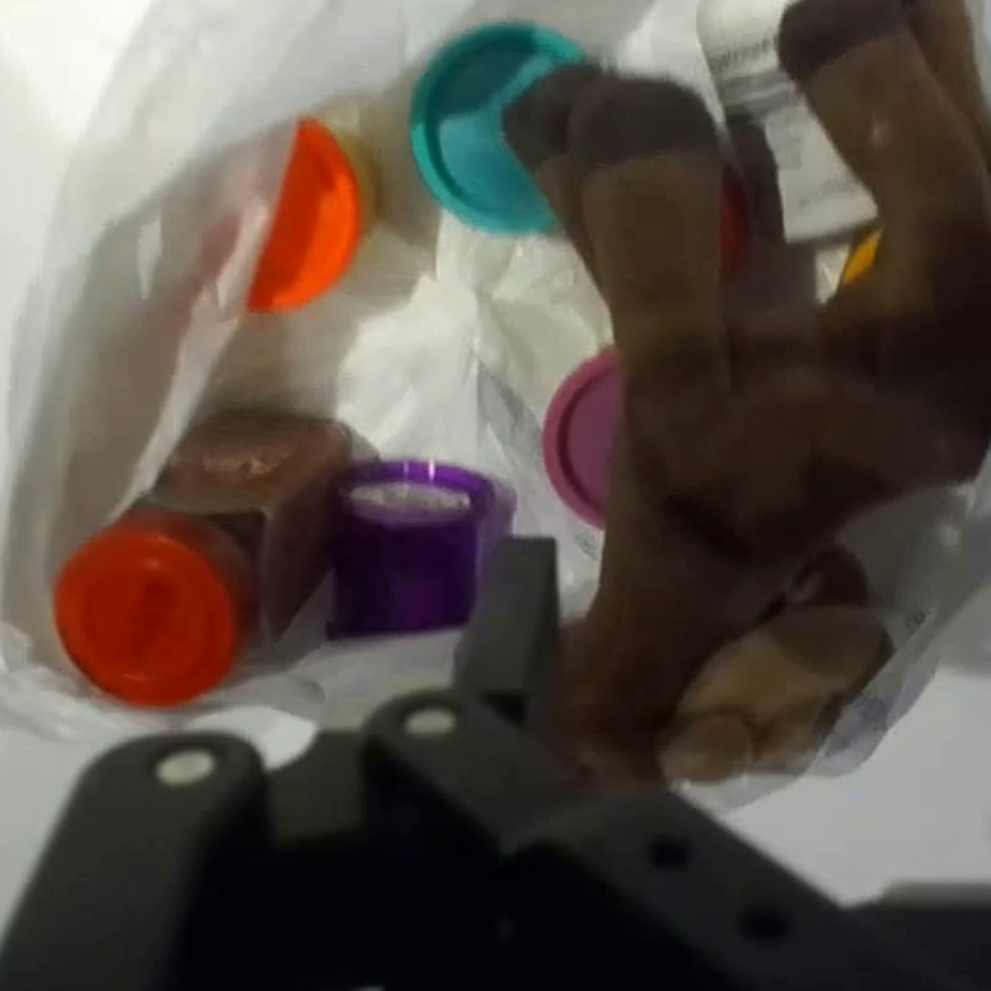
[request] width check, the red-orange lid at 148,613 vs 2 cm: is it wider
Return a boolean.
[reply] true
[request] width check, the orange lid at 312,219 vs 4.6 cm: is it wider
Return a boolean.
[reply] false
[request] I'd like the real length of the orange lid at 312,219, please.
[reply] Maybe 4.4 cm.
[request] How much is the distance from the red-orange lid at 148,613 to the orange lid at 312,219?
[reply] 10.3 cm
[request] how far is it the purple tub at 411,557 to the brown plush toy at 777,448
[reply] That's roughly 15.3 cm.
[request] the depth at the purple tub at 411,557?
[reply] Close to 38.5 cm.
